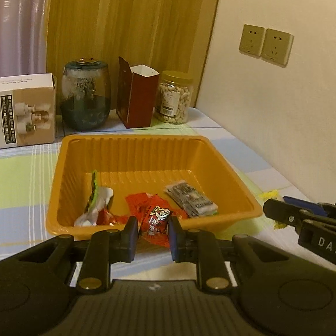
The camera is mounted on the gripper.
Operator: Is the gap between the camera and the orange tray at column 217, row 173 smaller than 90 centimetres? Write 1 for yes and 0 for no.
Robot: 1
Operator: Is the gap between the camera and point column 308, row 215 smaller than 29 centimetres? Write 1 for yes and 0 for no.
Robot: 1
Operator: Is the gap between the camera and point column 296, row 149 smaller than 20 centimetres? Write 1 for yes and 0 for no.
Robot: 0
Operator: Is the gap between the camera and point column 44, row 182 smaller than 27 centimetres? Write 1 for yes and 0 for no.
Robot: 0
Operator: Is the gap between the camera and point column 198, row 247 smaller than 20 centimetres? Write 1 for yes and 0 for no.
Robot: 1
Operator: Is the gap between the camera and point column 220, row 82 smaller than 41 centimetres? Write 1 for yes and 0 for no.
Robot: 0
